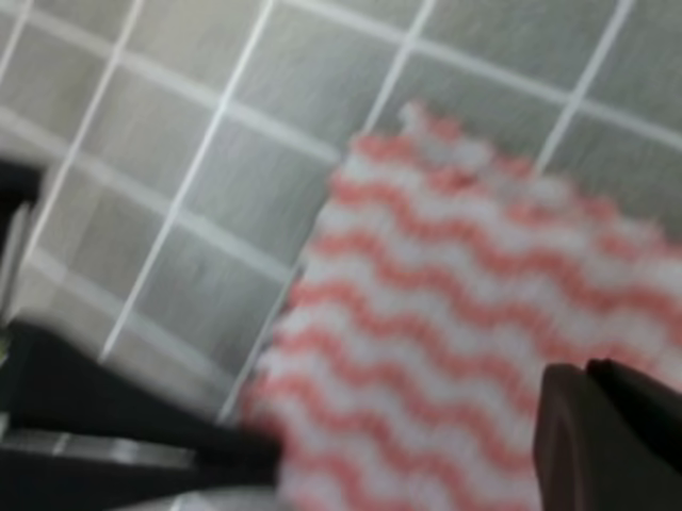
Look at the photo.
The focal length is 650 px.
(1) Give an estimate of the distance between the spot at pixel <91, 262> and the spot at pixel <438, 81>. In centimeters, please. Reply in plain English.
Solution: distance from the spot at pixel <91, 262> to the spot at pixel <438, 81> is roughly 12.6 centimeters
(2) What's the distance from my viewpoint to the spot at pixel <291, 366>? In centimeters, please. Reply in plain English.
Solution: Looking through the camera, the spot at pixel <291, 366> is about 18.5 centimeters away.
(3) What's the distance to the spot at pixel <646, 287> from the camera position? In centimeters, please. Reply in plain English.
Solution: From the lens, the spot at pixel <646, 287> is about 15.3 centimeters away.
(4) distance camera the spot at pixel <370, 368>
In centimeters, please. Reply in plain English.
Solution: Seen from the camera, the spot at pixel <370, 368> lies at a depth of 17.6 centimeters.
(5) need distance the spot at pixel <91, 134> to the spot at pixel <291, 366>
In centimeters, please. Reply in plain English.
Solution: The actual distance between the spot at pixel <91, 134> and the spot at pixel <291, 366> is close to 10.7 centimeters.
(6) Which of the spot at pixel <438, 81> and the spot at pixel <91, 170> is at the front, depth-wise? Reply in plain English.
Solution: Comparing how far the spot at pixel <438, 81> and the spot at pixel <91, 170> are from the camera, the nearer is the spot at pixel <438, 81>.
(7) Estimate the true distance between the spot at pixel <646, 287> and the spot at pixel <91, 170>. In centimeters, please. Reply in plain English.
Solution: The spot at pixel <646, 287> and the spot at pixel <91, 170> are 17.2 centimeters apart.
